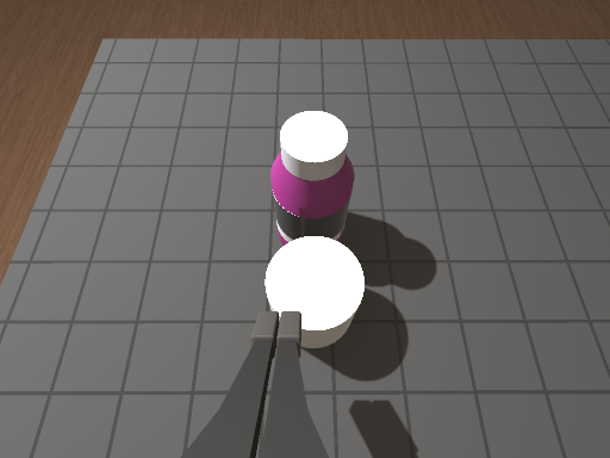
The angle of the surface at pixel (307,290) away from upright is 90 deg.
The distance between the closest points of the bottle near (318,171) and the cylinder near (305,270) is 6mm.
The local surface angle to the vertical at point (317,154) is 90 deg.
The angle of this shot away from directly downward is 28 deg.
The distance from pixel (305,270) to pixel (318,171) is 49mm.
